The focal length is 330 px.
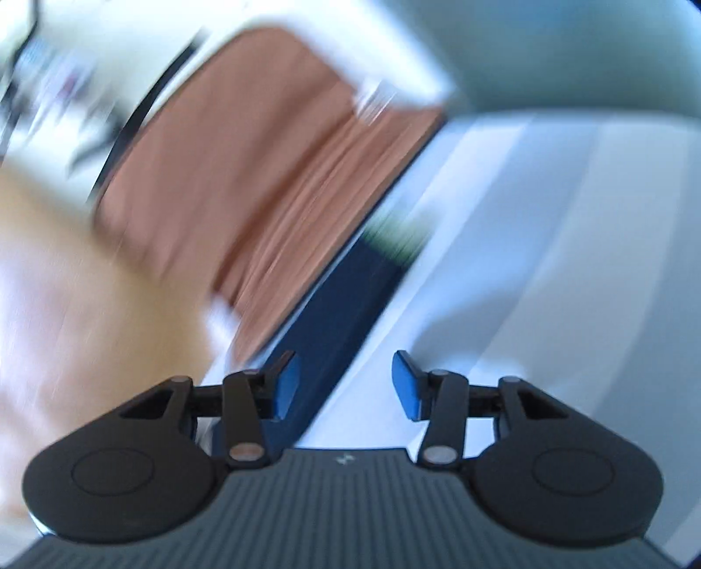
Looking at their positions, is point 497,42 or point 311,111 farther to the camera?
point 311,111

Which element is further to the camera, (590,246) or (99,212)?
(99,212)

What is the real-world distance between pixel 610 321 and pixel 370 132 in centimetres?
29.9

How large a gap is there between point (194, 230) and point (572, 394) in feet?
1.210

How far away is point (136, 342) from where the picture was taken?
35.0 cm

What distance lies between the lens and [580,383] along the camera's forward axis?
0.270 feet

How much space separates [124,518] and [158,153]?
14.36 inches

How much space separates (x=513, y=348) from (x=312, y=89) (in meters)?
0.377

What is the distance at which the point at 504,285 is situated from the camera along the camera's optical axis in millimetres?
125

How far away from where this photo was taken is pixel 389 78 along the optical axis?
1.135ft

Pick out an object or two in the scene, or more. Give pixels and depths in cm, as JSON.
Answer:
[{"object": "brown cushion", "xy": [272, 175], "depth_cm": 36.0}]

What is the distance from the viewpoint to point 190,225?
1.106 ft

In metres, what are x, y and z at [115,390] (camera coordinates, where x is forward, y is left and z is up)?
(0.353, 0.319, -0.150)

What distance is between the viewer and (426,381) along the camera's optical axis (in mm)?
90

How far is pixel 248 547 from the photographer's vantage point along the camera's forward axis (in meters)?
0.034

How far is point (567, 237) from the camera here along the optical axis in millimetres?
111

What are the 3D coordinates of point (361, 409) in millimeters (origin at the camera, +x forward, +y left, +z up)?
(144, -8, -60)

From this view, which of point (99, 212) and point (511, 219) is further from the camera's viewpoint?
point (99, 212)
